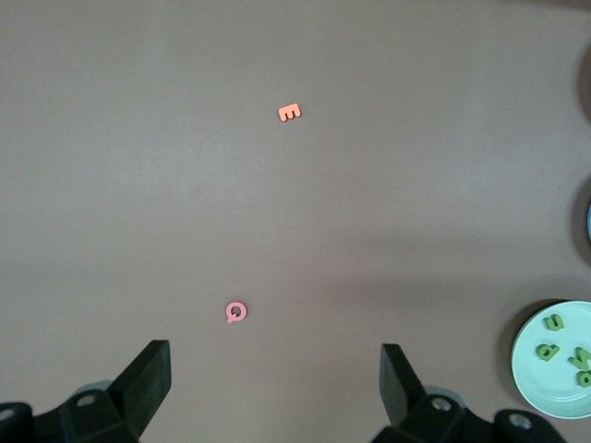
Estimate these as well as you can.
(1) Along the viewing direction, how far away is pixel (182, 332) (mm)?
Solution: Roughly 604 mm.
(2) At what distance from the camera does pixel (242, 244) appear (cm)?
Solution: Roughly 59.0 cm.
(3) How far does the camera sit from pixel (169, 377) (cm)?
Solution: Roughly 15.3 cm.
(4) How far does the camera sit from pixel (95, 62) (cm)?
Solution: Roughly 56.5 cm.
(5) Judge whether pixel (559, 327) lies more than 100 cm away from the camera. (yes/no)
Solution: No.
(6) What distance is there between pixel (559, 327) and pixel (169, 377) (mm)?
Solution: Roughly 655 mm.
